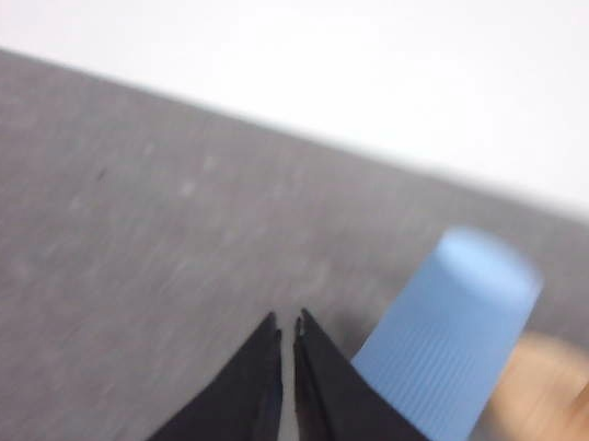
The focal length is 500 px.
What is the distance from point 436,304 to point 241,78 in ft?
1.679

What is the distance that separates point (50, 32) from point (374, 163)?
46.5 cm

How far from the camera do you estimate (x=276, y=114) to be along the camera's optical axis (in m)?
0.723

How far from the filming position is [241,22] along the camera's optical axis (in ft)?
2.128

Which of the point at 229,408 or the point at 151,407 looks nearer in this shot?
the point at 229,408

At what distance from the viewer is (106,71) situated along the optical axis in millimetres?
666

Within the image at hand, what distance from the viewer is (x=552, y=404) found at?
13.54 inches

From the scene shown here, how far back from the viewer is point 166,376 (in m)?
0.275

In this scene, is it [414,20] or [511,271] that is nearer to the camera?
[511,271]

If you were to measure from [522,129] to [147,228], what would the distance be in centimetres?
62.4

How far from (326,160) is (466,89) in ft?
0.805

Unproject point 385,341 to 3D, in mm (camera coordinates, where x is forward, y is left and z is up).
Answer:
(275, -50, -67)

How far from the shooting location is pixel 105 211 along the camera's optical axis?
39.4 cm

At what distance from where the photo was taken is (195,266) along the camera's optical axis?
370mm

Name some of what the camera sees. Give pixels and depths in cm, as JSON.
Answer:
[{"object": "upside-down cup", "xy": [454, 339], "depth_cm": 25.9}]

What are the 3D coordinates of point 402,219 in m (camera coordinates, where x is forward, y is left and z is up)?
(0.572, -0.124, 0.001)

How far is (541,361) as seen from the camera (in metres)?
0.385
